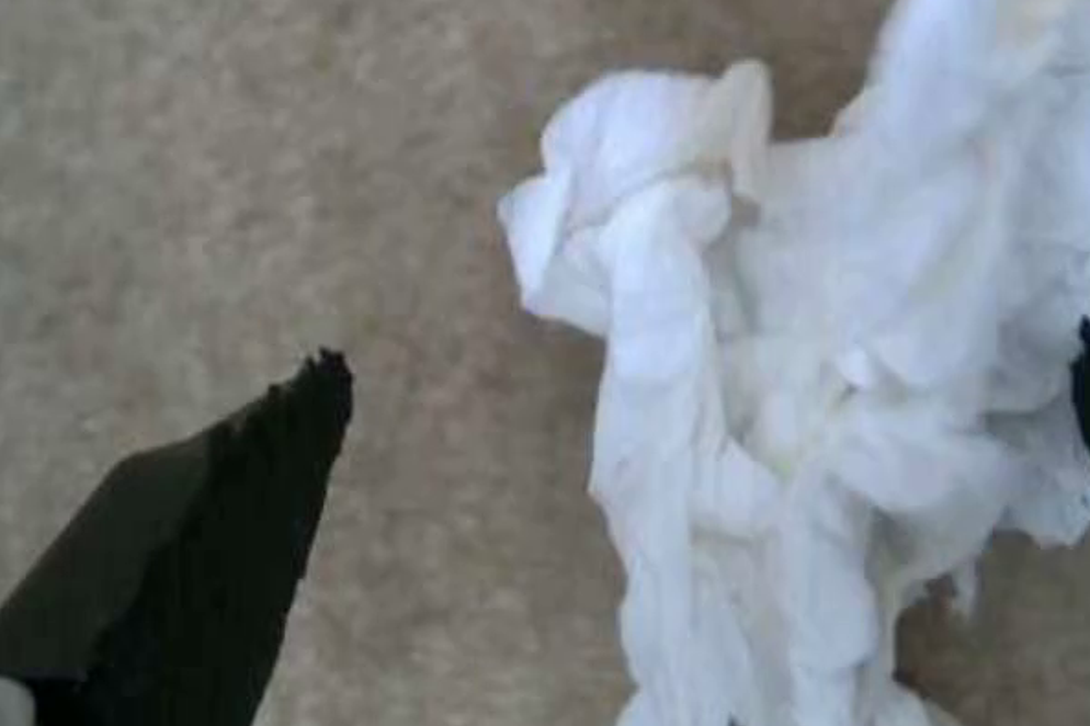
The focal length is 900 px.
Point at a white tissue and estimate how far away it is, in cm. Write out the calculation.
Position in the image: (837, 317)
Endpoints: (517, 273), (1073, 419)
Size in the image = sqrt((1073 - 517)^2 + (419 - 273)^2) = 575 px
True size: about 7.7 cm
Distance from the camera = focal length * true size / size in the image = 900 * 7.7 / 575 = 12.1 cm
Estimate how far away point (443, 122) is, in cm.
13.9
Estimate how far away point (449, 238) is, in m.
0.14
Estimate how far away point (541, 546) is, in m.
0.14
